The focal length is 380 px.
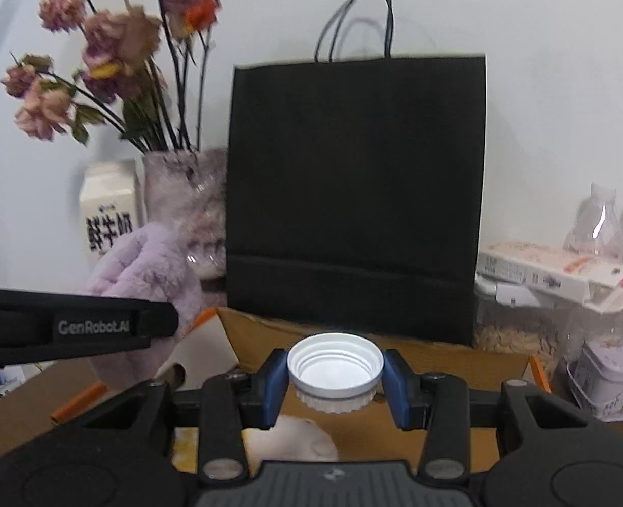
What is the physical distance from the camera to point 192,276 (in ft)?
0.701

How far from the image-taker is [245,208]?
384 millimetres

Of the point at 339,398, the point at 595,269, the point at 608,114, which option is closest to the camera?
the point at 339,398

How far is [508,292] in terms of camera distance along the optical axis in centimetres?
30.5

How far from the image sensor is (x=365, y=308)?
359mm

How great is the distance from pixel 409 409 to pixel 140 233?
0.607ft

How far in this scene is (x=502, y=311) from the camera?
1.079ft

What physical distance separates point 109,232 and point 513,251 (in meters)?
0.446

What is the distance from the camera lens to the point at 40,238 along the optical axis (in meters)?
0.721

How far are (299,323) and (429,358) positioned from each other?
136 mm

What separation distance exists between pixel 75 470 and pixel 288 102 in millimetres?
349

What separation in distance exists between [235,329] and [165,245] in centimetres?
21.4

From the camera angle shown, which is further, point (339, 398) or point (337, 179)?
point (337, 179)

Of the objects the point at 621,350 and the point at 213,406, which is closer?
the point at 213,406

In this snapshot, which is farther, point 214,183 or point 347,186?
point 214,183

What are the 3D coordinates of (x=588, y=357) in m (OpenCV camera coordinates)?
(0.286, 0.106, 0.302)

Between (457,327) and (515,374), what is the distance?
0.240 ft

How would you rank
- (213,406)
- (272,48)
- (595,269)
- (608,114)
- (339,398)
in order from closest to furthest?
(213,406)
(339,398)
(595,269)
(608,114)
(272,48)

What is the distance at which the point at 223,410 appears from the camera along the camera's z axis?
0.077 metres

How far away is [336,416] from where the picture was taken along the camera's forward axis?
33.0 centimetres

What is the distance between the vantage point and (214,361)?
1.238ft

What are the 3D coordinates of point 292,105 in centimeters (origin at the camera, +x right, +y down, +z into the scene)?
(-1.9, -14.2, 34.3)

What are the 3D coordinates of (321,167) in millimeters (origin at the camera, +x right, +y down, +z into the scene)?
(8, -80, 346)
